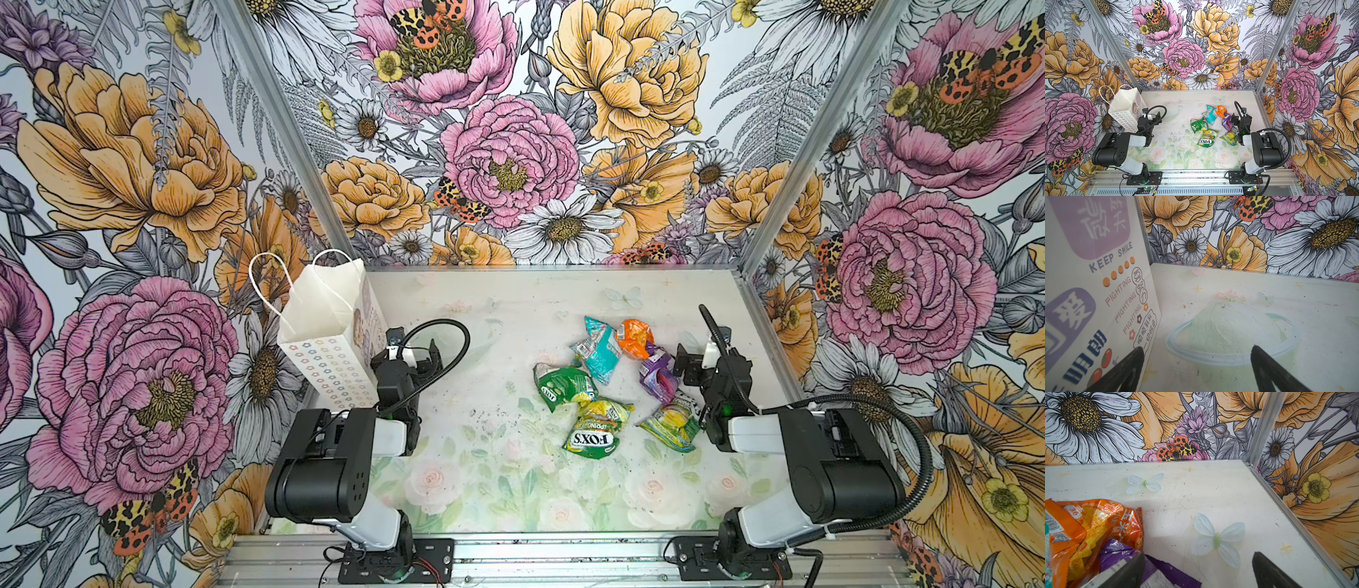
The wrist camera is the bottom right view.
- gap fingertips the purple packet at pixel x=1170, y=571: 3 inches
